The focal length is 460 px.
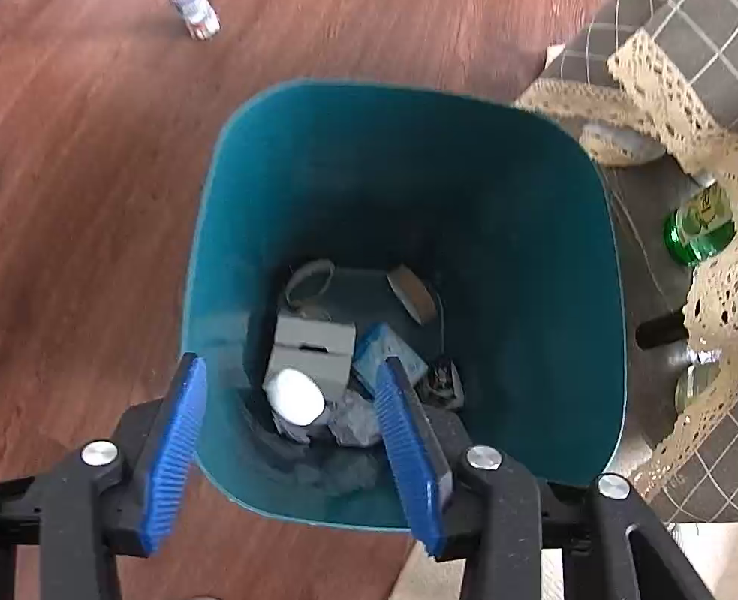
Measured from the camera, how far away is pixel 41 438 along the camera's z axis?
1.368 feet

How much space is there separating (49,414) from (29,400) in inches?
1.29

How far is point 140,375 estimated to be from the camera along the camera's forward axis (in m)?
0.45

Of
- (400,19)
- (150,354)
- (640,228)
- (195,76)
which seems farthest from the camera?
(400,19)

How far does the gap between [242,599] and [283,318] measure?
31.7 centimetres

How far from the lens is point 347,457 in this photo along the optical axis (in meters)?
0.44

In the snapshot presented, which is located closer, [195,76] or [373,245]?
[373,245]

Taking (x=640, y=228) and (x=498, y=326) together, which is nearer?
(x=498, y=326)

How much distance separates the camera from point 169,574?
408mm

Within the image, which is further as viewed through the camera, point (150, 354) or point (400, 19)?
point (400, 19)

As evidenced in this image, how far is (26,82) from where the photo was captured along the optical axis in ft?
1.66

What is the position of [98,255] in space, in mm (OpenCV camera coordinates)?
(-315, -47, 473)

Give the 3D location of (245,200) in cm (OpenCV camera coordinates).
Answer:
(-7.5, -6.1, 27.1)

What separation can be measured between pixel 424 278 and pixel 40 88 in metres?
0.62

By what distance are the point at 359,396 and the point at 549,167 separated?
27.8cm

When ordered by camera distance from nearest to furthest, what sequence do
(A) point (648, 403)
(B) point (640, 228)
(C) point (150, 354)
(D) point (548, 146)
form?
(D) point (548, 146) → (A) point (648, 403) → (B) point (640, 228) → (C) point (150, 354)

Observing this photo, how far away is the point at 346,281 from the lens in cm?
49.9

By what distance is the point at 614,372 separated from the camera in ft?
0.73

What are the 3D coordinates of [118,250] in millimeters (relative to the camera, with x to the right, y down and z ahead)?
(-289, -54, 479)

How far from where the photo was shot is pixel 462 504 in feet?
0.24

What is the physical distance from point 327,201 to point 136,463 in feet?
1.03

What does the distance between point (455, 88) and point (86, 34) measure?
580 mm

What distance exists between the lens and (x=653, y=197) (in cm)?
43.2
